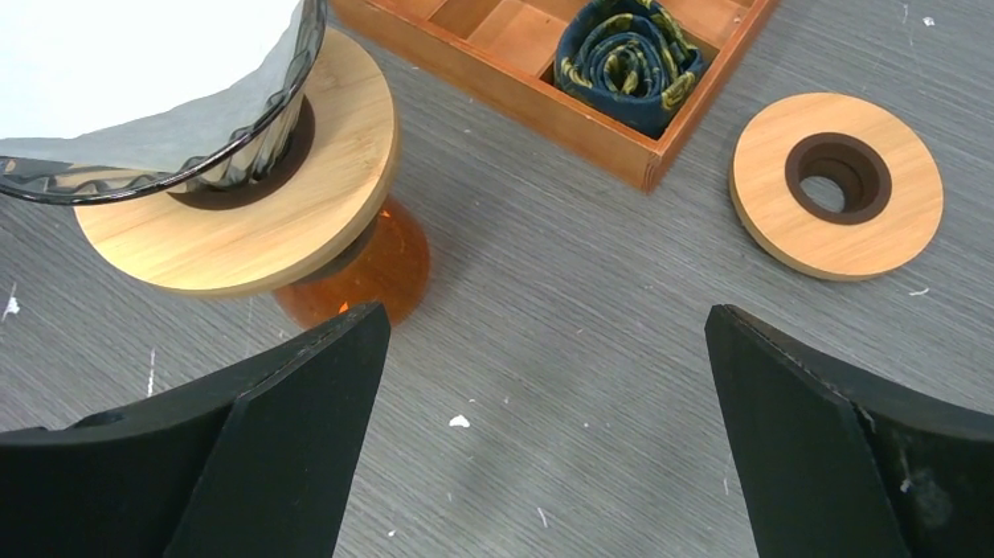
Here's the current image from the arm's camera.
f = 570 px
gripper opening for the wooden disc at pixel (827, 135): 11.9 cm
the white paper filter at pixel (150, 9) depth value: 14.1 cm
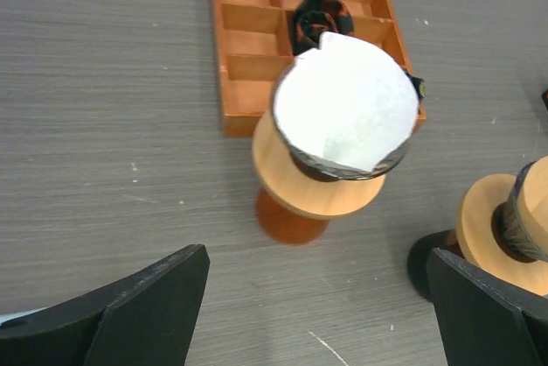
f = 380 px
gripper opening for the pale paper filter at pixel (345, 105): 9.0 cm
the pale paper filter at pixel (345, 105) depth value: 26.0 cm
